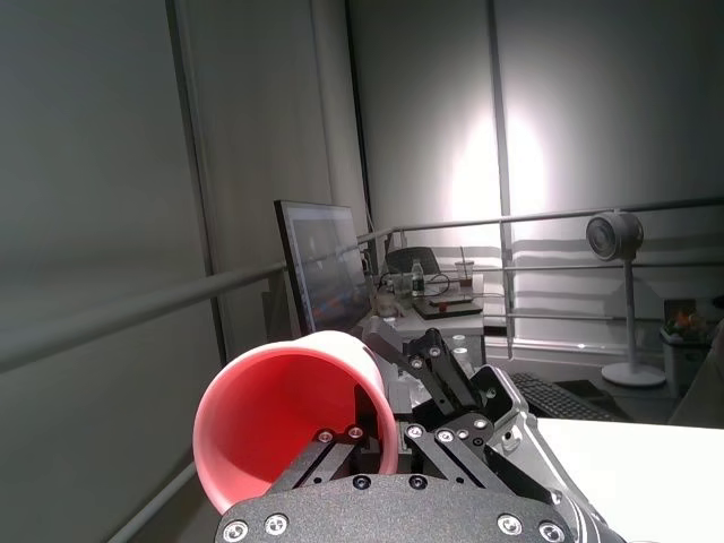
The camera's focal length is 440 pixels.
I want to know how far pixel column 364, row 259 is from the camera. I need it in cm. 275.4cm
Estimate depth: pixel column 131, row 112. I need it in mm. 1059mm
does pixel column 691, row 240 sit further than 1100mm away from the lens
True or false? True
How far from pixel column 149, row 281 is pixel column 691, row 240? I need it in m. 3.004m
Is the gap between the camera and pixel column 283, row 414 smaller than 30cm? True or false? True
